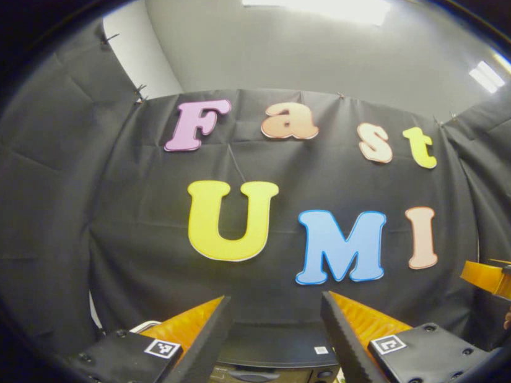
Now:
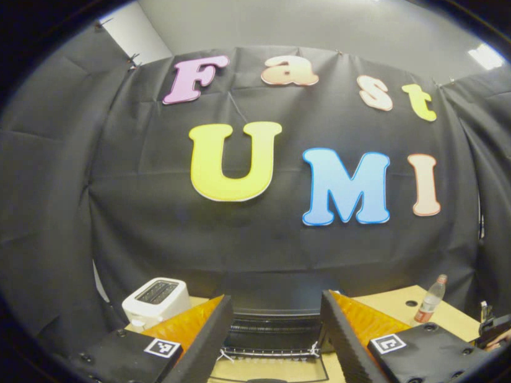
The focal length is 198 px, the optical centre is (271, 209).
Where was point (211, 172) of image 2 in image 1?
[208, 231]
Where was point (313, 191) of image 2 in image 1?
[307, 253]
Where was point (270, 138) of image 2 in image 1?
[267, 200]
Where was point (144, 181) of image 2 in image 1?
[144, 230]
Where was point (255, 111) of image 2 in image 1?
[253, 168]
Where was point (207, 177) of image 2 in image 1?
[203, 236]
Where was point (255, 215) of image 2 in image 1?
[250, 273]
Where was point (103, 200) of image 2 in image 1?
[104, 241]
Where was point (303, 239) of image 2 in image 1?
[296, 297]
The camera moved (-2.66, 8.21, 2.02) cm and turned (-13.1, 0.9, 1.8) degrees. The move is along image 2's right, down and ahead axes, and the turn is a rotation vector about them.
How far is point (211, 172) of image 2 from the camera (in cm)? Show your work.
Match in image 1: (208, 231)
Lens distortion: too large to triangulate
Estimated depth ≈ 67.5 cm
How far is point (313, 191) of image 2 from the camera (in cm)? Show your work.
Match in image 1: (307, 253)
Lens distortion: too large to triangulate
Estimated depth ≈ 68.1 cm
